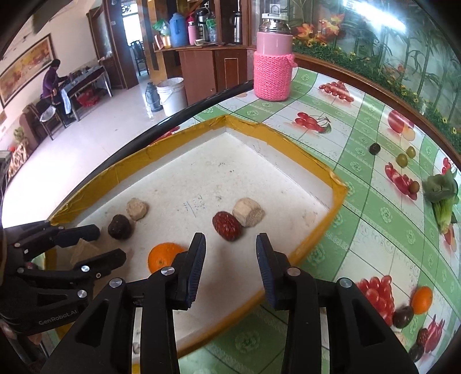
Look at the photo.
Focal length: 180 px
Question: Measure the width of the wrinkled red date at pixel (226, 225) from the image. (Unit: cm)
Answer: Approximately 2.0cm

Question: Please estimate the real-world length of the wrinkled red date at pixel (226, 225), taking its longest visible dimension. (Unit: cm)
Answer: Approximately 2.8cm

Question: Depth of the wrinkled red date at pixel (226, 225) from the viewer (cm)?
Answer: Approximately 15.0cm

